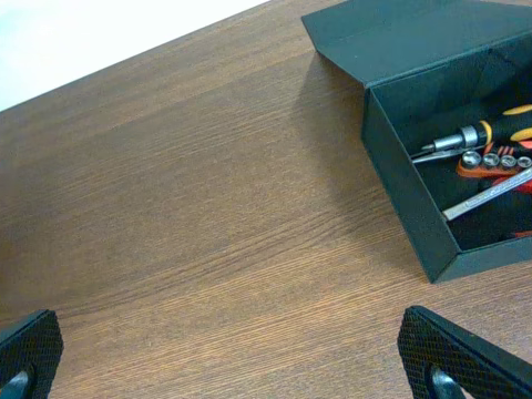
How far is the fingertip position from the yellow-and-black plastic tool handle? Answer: 15.0 in, roughly.
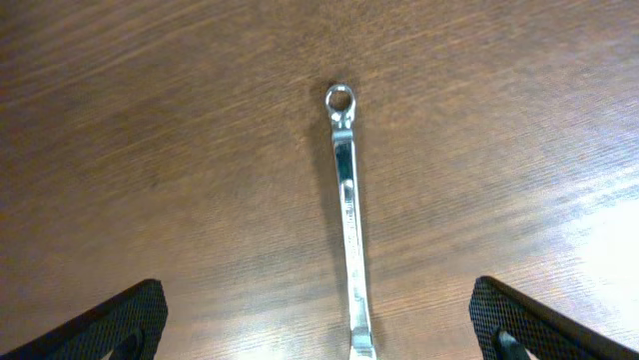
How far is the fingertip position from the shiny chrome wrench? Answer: 3.9 in, roughly.
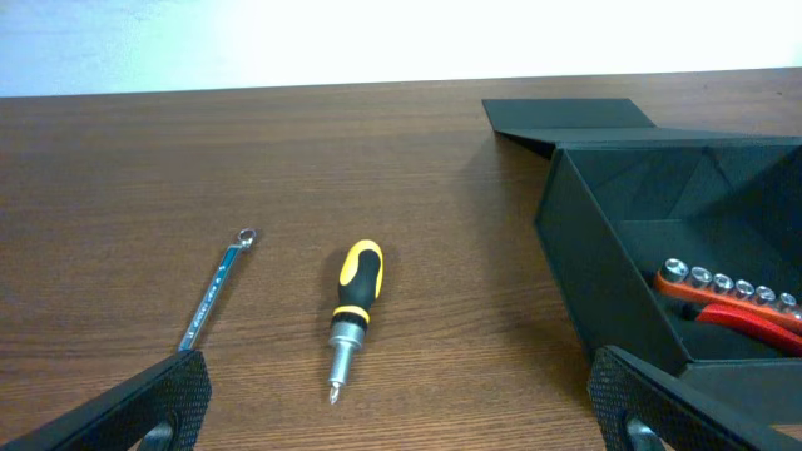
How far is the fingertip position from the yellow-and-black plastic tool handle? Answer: 7.4 in, roughly.
